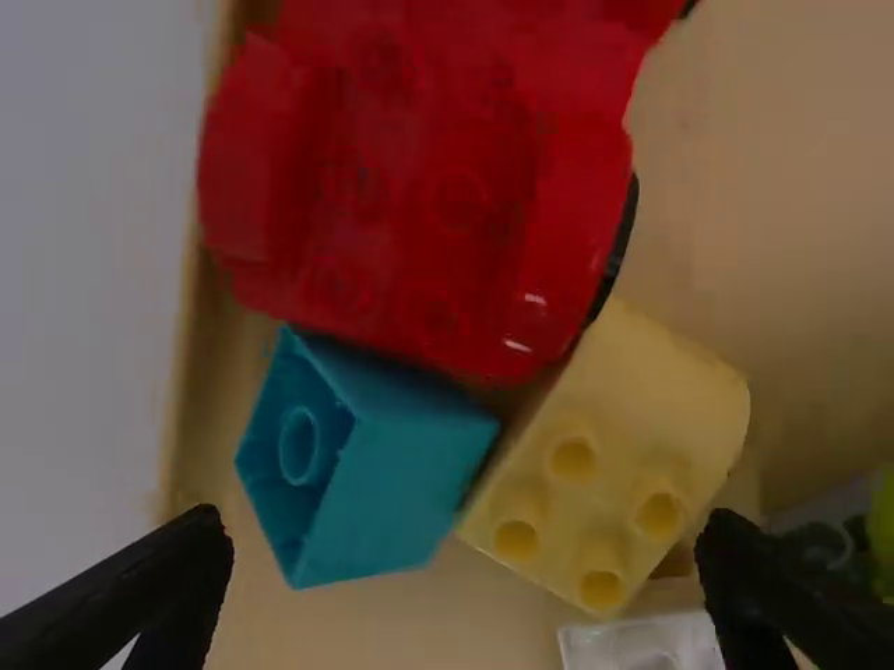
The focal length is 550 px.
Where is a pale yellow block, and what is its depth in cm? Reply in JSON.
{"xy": [616, 462], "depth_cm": 9.0}
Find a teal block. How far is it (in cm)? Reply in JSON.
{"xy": [370, 462], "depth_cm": 8.4}
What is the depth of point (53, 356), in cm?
11.8
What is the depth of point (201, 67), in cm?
10.1
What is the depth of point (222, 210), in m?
0.078
